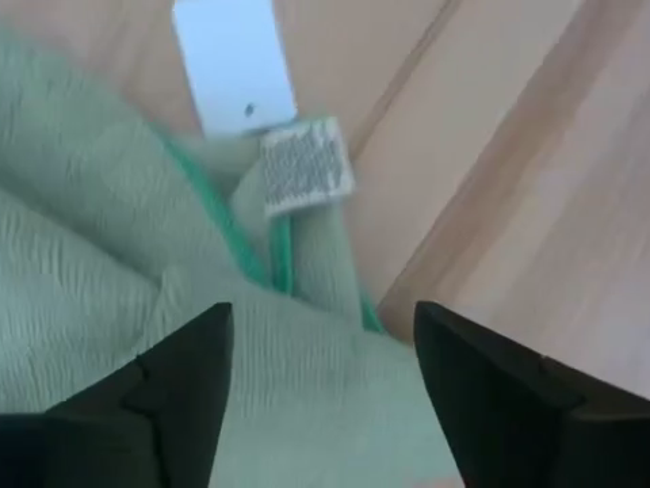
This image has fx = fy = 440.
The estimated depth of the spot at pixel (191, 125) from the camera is 15.6 cm.
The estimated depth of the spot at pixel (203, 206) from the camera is 14.7 cm.
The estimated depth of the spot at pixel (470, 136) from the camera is 18.2 cm.
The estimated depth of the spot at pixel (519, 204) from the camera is 19.2 cm.
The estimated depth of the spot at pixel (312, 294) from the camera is 15.7 cm.
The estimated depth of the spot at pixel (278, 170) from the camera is 14.6 cm.
